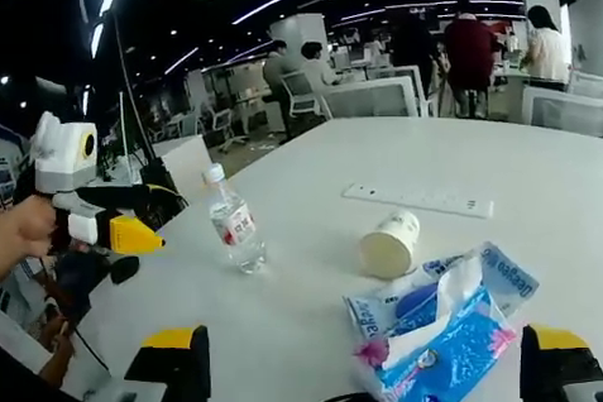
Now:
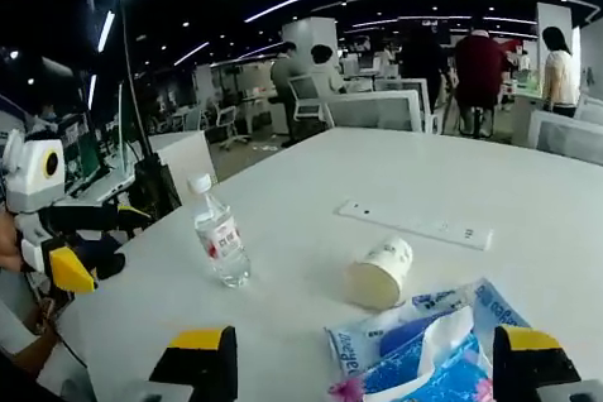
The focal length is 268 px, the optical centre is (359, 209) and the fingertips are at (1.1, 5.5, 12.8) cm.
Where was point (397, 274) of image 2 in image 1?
[407, 241]
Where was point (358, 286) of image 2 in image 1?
[370, 257]
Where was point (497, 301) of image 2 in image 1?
[503, 261]
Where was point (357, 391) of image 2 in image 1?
[380, 350]
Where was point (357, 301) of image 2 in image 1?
[370, 272]
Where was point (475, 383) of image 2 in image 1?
[490, 333]
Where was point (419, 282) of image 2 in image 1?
[428, 250]
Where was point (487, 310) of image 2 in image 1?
[494, 270]
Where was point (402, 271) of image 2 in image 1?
[412, 238]
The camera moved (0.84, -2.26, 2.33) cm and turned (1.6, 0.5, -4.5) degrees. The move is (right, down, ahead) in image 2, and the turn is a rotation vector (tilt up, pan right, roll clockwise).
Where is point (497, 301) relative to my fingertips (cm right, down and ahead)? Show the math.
Same point in image 1: (503, 261)
Lens distortion: too large to triangulate
Depth by eye ≈ 28.1 cm
Right of the camera ≈ 16.8 cm
Down from the camera ≈ 11.2 cm
From the fingertips = (right, down, depth) - fingertips = (16.8, 11.2, 28.1) - (1.1, 5.5, 12.8) = (15.7, 5.7, 15.3) cm
Between the fingers? no
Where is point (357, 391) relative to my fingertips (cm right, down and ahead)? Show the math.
Same point in image 1: (380, 350)
Lens distortion: too large to triangulate
Depth by eye ≈ 19.7 cm
Right of the camera ≈ -0.2 cm
Down from the camera ≈ 16.1 cm
From the fingertips = (right, down, depth) - fingertips = (-0.2, 16.1, 19.7) - (1.1, 5.5, 12.8) = (-1.3, 10.6, 6.9) cm
Between the fingers? no
